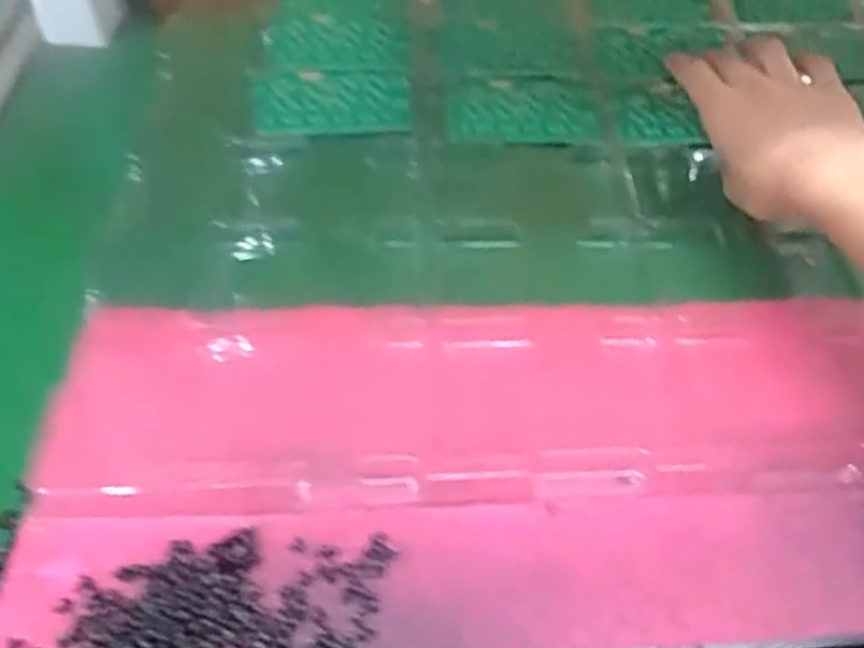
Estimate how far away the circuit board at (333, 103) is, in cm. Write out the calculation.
Opposite edges: (255, 104), (409, 100)
Real span ~ 9.6 cm
Apparent span = sqrt((409 - 255)**2 + (104 - 100)**2) = 154 px
Focal length ~ 850 px
Depth = focal length * real span / apparent span = 850 * 9.6 / 154 = 53.0 cm
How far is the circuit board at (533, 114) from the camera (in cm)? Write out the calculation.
Opposite edges: (447, 108), (597, 111)
Real span ~ 9.5 cm
Apparent span = sqrt((597 - 447)**2 + (111 - 108)**2) = 150 px
Depth = focal length * real span / apparent span = 850 * 9.5 / 150 = 53.8 cm
